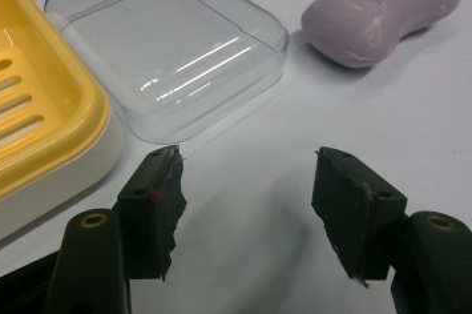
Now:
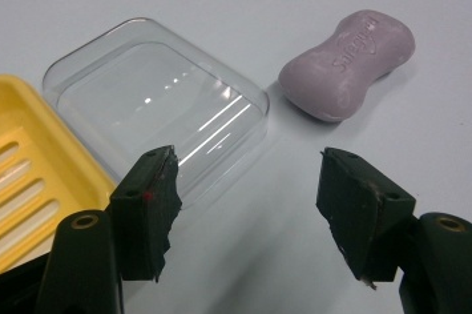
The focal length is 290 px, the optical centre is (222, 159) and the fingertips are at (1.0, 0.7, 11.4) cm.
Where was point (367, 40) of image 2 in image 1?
out of view
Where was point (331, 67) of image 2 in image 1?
[363, 2]
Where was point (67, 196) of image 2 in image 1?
[53, 113]
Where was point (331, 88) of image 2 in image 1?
[362, 22]
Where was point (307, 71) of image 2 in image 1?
[335, 5]
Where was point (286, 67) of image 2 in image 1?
[313, 4]
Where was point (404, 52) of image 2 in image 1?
[448, 1]
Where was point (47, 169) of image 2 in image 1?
[37, 88]
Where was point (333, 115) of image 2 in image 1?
[360, 55]
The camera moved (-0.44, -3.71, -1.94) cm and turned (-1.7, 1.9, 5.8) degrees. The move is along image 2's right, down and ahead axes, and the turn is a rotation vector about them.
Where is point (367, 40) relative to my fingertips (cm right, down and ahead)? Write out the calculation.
In image 1: out of view, so can't triangulate
Depth ≈ 17.0 cm
Right of the camera ≈ 8.6 cm
Down from the camera ≈ -7.1 cm
From the fingertips = (right, down, depth) - fingertips = (8.6, -7.1, 17.0) - (1.0, 0.7, 11.4) = (7.6, -7.8, 5.6) cm
Is that point where the fingertips would close? no
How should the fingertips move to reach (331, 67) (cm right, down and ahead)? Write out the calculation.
In image 1: (363, 2)
Lens distortion: small
With the camera's turn undone = (363, 2) rotated by (1.7, -1.9, -5.8) degrees = (337, -20)
Disparity in y = -20 - 67 = -87 px
Pixels from centre = -20 - 159 = -179 px
Depth = (focal length × move down - pixels from centre × move ahead) / disparity = (290 × (-3.71) - (-179) × (-1.94)) / (-87) = (-1075.9 - 347.26) / (-87) = -1423.16 / (-87) = 16.4 cm
Right of the camera = (x - centre x) × depth / focal length = (331 - 222) × 16.4 / 290 = 6.2 cm
Down from the camera = (y - centre y) × depth / focal length = (67 - 159) × 16.4 / 290 = -5.2 cm
From the fingertips = (right, down, depth) - fingertips = (6.2, -5.2, 16.4) - (1.0, 0.7, 11.4) = (5.2, -5.9, 5.0) cm
Is that point where the fingertips would close? no
